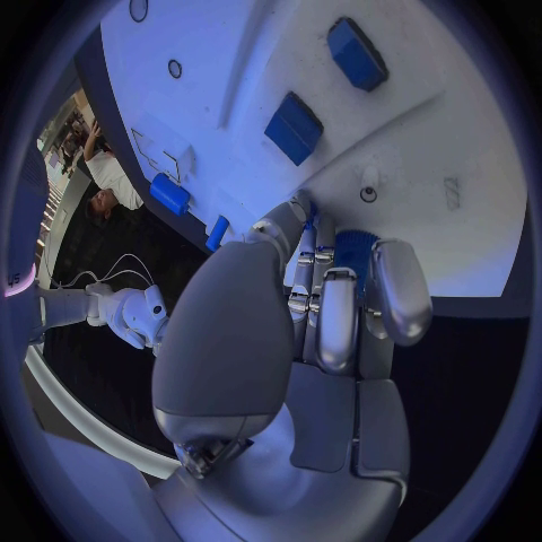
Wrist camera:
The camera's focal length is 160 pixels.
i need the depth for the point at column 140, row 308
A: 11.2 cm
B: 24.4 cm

B

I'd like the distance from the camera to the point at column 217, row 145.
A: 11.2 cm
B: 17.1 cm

A

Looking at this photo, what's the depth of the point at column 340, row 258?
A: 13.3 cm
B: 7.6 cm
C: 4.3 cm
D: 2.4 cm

A

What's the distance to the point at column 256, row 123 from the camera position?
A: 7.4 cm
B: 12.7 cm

A

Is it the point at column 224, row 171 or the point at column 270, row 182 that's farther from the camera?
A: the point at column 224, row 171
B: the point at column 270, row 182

A

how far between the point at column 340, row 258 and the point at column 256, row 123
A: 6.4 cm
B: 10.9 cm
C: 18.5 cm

B

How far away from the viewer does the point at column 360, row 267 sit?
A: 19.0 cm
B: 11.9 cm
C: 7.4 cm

B

